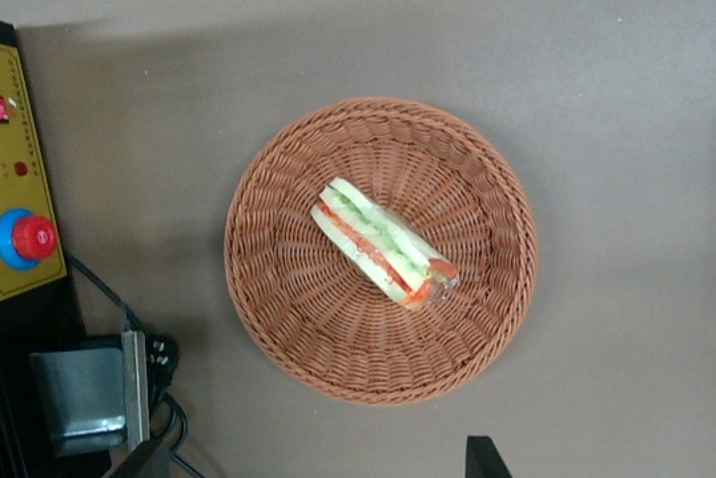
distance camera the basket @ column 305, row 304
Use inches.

21.1 in.

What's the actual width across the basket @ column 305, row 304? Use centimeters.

29.0 cm.

